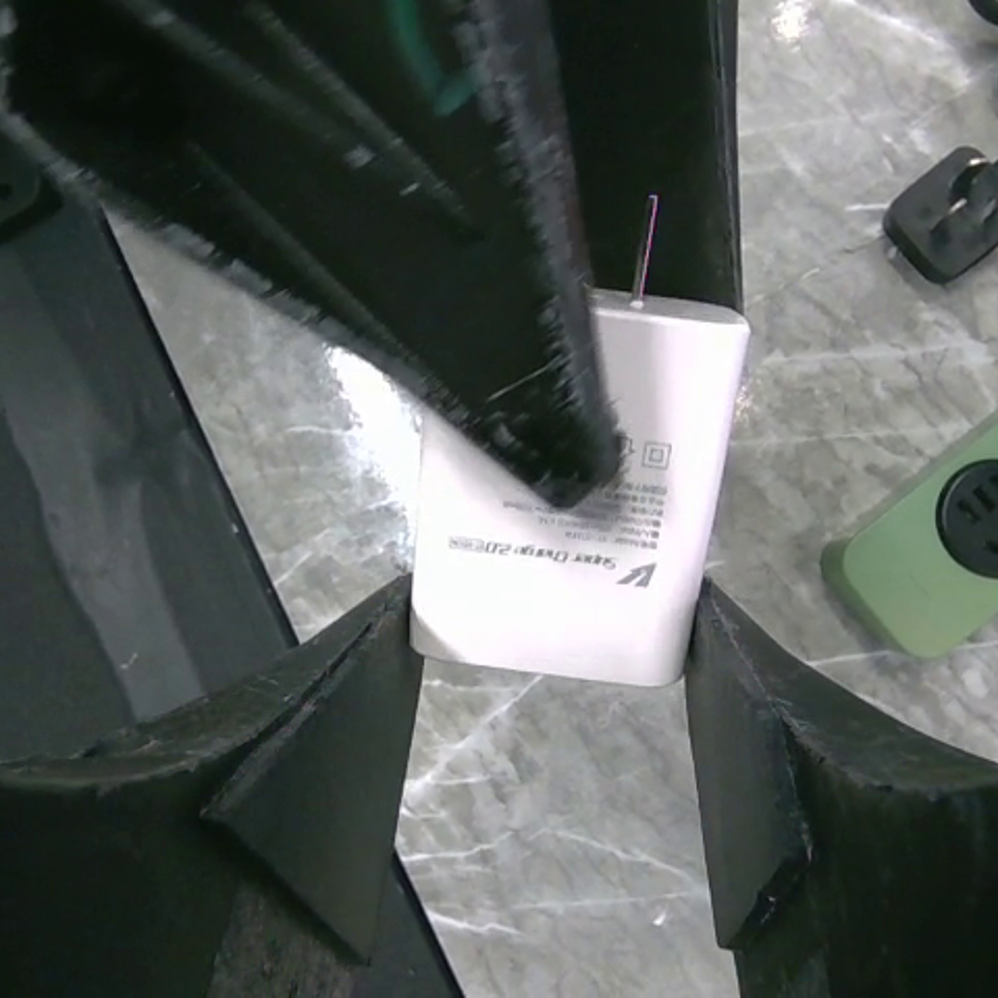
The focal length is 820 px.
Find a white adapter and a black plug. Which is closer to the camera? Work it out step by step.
White adapter: pixel (527, 587), depth ≈ 12.5 cm
Black plug: pixel (965, 206), depth ≈ 26.8 cm
Comparison: 12.5 < 26.8
Closer to the camera: white adapter
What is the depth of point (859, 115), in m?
0.296
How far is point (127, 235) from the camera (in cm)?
31.9
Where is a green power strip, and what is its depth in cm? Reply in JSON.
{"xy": [890, 570], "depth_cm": 25.3}
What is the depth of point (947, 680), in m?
0.276
